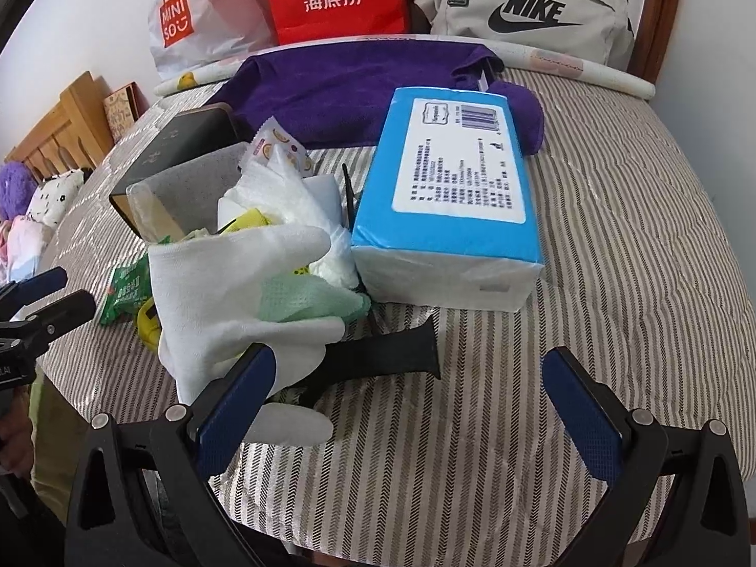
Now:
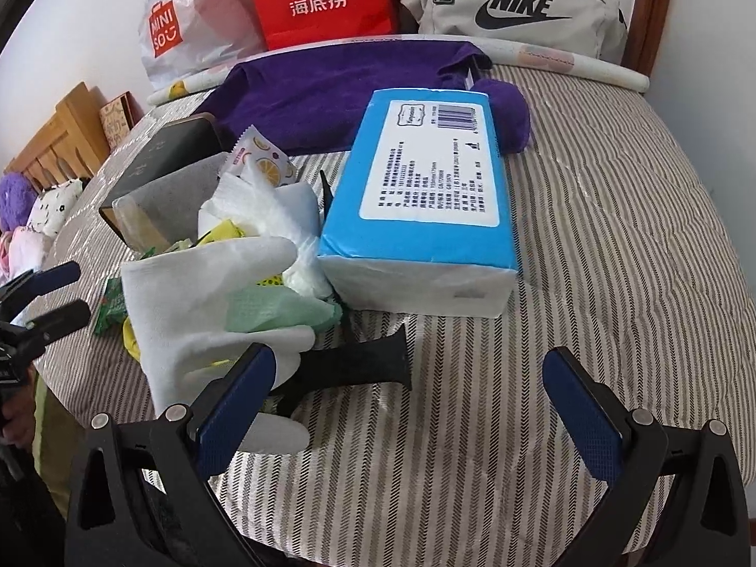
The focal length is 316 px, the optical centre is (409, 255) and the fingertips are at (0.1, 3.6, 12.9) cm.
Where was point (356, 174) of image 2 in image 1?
[385, 168]
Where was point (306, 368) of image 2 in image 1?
[329, 360]
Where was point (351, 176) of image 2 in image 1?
[381, 170]
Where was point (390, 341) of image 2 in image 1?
[416, 333]
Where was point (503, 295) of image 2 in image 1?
[525, 290]
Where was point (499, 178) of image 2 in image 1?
[523, 177]
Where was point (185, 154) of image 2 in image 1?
[198, 144]
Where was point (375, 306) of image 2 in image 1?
[401, 298]
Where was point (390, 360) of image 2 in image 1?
[416, 351]
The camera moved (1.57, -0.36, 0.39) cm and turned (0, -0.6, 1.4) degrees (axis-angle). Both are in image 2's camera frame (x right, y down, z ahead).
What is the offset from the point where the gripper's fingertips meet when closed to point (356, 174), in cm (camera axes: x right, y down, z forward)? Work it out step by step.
In image 1: (385, 168)
Lens distortion: small
Corrected for the turn = (385, 168) rotated by (0, 0.6, -1.4) degrees = (386, 169)
Parallax in x = 386 − 356 = 30 px
Pixels from centre = 386 − 409 = -23 px
Depth = (focal length × move right − pixels from centre × move ahead) ÷ parallax = (316 × 1.57 − (-23) × 0.39) ÷ 30 = (496.12 − (-8.97)) ÷ 30 = 505.09 ÷ 30 = 16.8 cm
Right of the camera ≈ -2.9 cm
Down from the camera ≈ -4.5 cm
From the fingertips = (right, down, depth) − fingertips = (-2.9, -4.5, 16.8) − (0.1, 3.6, 12.9) = (-3.0, -8.1, 3.9) cm
Between the fingers? no
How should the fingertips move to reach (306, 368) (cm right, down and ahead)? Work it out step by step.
In image 1: (329, 360)
Lens distortion: too large to triangulate
Estimated depth ≈ 14.4 cm
Right of the camera ≈ -5.1 cm
Down from the camera ≈ 5.6 cm
From the fingertips = (right, down, depth) − fingertips = (-5.1, 5.6, 14.4) − (0.1, 3.6, 12.9) = (-5.2, 2.0, 1.5) cm
Between the fingers? no
